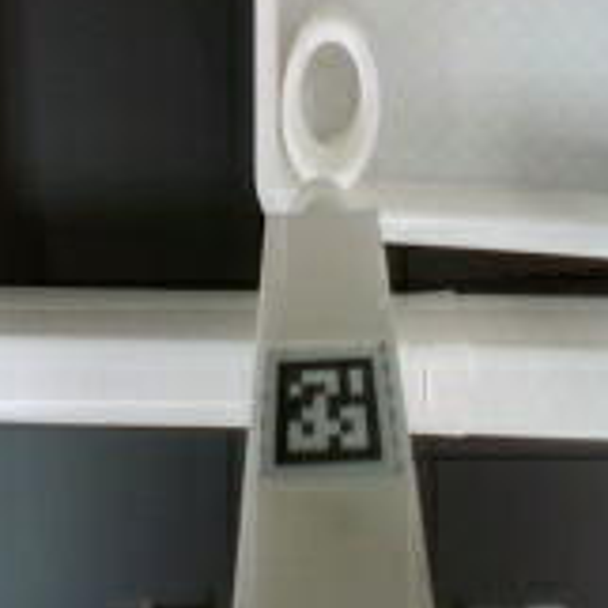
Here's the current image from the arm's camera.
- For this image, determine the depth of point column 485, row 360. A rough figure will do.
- Around 217 mm.
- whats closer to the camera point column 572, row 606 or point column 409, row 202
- Looks like point column 409, row 202.
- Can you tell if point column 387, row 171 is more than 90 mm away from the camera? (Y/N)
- Y
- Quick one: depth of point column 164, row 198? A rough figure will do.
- About 238 mm from the camera.
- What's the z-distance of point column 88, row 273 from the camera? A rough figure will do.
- Depth: 246 mm.
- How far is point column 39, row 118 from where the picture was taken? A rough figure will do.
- Close to 233 mm.
